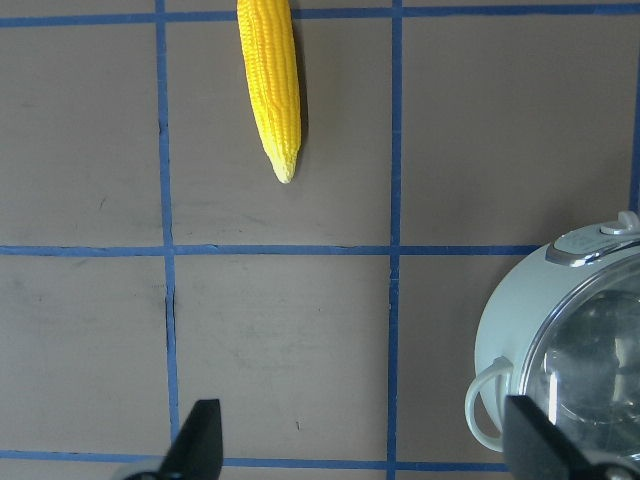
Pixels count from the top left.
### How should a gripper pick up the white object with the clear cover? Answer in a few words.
Grip its side handle gently.

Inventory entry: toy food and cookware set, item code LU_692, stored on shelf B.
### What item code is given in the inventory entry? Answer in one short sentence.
The item code is LU_692.

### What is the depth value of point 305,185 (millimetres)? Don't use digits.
Four hundred eighty-four millimetres

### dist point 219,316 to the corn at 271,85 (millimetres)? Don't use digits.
Two hundred forty-six millimetres

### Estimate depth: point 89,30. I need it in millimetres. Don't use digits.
Four hundred seventy-seven millimetres

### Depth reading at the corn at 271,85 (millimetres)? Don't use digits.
Four hundred thirty-two millimetres

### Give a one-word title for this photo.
Kitchenware

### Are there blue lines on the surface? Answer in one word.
Yes

